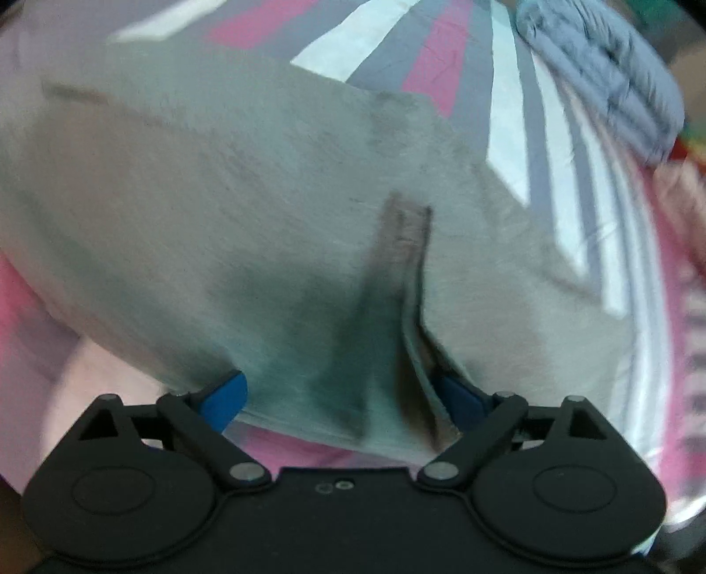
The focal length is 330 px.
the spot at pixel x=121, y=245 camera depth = 14.6 centimeters
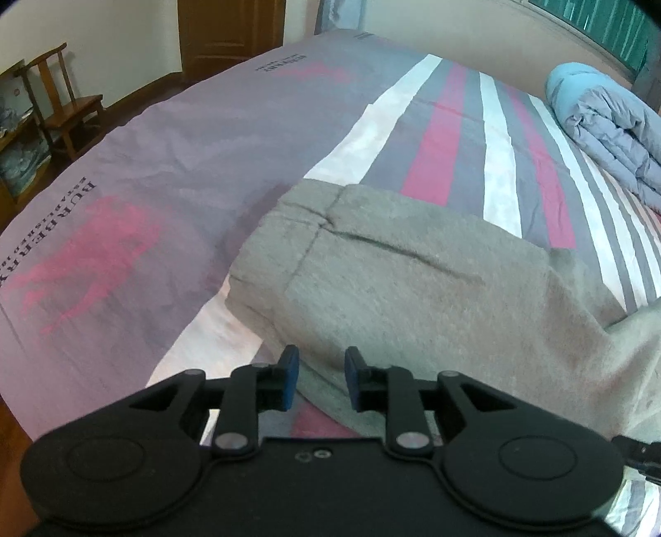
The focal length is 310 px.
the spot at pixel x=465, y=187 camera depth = 34.7 centimeters
